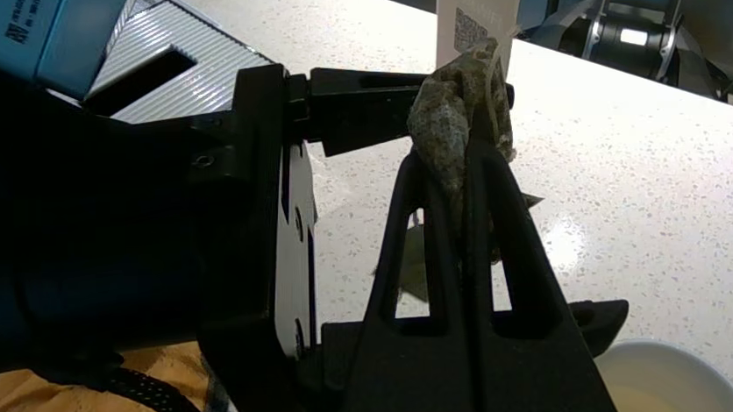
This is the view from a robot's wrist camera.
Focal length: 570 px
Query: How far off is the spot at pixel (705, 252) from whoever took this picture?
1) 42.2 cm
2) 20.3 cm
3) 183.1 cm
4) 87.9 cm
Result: 1)
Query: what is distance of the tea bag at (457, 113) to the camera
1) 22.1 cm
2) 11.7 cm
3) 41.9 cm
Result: 2)
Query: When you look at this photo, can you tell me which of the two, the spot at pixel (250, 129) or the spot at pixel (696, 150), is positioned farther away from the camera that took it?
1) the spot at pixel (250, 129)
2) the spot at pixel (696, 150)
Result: 2)
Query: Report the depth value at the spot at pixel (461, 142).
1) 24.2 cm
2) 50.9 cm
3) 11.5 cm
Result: 3)
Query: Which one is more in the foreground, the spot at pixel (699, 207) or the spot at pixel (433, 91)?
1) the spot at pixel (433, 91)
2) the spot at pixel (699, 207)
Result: 1)
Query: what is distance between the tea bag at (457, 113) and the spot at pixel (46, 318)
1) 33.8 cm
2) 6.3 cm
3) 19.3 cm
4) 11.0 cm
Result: 4)
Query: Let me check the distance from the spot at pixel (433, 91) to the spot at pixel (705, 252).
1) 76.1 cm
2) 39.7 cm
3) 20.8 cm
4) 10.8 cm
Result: 2)
